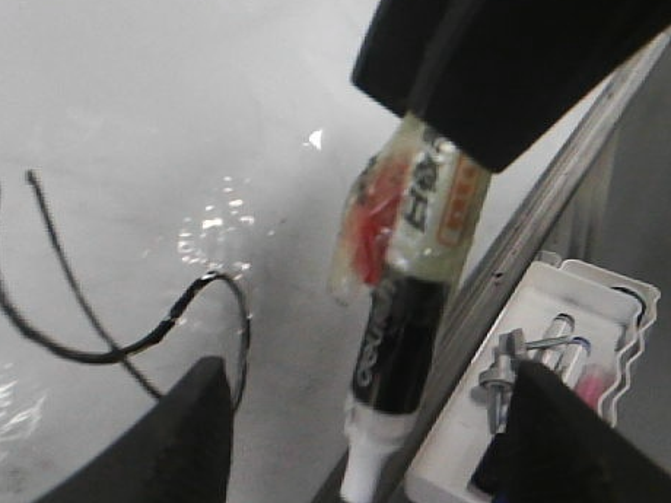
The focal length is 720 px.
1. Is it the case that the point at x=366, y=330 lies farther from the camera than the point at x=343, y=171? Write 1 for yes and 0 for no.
0
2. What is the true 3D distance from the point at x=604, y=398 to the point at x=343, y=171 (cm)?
27.0
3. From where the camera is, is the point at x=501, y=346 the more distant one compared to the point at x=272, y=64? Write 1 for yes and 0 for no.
1
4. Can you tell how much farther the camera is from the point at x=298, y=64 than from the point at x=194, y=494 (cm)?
17.6
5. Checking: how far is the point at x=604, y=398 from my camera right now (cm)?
44.6
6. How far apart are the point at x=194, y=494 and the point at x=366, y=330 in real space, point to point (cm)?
5.1
